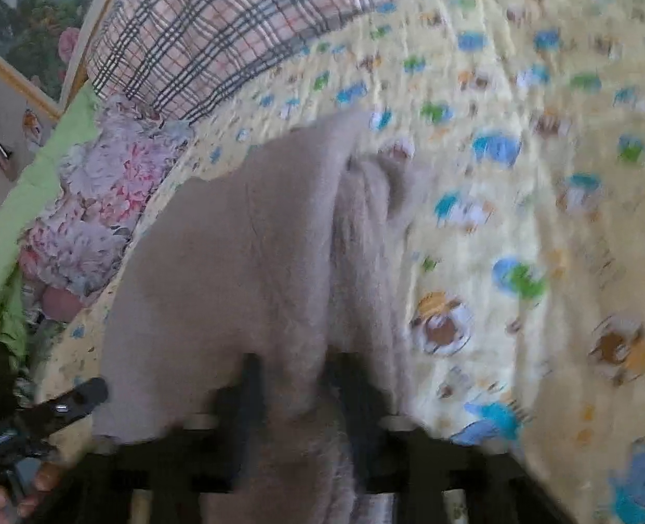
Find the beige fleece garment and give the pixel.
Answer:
[248,260]

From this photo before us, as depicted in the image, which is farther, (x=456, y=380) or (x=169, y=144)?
(x=169, y=144)

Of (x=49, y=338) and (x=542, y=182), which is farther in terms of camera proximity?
(x=49, y=338)

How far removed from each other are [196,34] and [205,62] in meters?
0.062

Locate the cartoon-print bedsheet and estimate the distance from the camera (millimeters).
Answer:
[560,249], 131 millimeters

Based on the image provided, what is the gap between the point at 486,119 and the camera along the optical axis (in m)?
0.193

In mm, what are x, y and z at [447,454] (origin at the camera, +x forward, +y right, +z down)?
(66, 32, 47)

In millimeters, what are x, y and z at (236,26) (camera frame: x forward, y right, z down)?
(382, -122, -364)

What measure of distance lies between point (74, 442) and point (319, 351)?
463mm

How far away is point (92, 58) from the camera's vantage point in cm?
47.0

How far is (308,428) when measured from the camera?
102 mm

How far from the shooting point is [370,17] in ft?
1.019

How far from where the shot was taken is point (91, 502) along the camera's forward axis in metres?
0.039

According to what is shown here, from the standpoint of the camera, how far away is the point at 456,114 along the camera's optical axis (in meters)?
0.207

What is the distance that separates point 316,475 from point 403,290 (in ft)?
0.336

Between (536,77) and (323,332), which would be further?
(536,77)

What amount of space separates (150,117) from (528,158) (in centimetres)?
72.1

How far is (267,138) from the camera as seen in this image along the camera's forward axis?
34.7 cm

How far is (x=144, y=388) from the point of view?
0.162m
